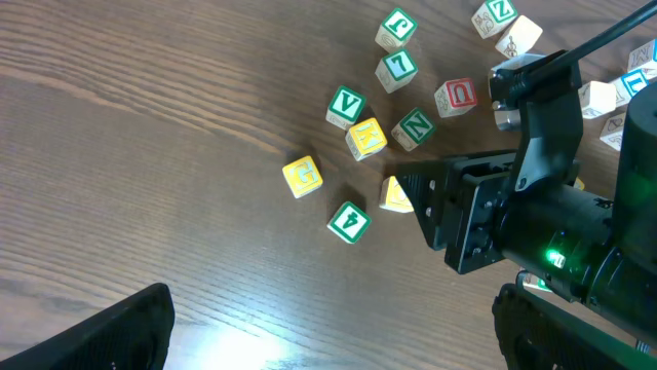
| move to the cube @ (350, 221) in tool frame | 0.019 metres right, 0.098 metres down, 0.199 metres forward. |
